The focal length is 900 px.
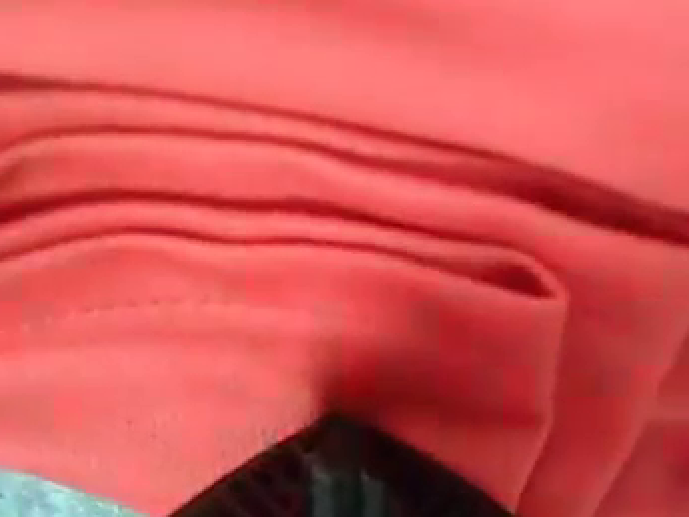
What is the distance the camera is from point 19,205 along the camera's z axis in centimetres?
11.8

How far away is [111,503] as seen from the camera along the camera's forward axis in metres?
0.13

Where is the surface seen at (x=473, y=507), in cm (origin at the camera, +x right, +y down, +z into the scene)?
(1.5, 3.0, 10.6)

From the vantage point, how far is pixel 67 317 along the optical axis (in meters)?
0.12

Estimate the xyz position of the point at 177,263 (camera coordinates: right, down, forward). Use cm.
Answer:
(-2.1, 0.1, 11.9)

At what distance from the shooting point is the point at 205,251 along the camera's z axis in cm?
11.8

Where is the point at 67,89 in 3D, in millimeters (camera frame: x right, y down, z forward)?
(-33, -20, 112)

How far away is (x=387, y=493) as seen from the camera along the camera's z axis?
0.11m

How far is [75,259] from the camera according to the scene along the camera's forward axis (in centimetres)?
12.0

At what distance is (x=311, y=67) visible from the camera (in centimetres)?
10.6

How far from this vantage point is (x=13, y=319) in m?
0.12

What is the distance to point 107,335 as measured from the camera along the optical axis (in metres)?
0.12

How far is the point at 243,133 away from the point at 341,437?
0.135 ft

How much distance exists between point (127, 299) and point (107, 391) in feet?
0.04

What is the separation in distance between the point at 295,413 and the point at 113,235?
0.113 ft
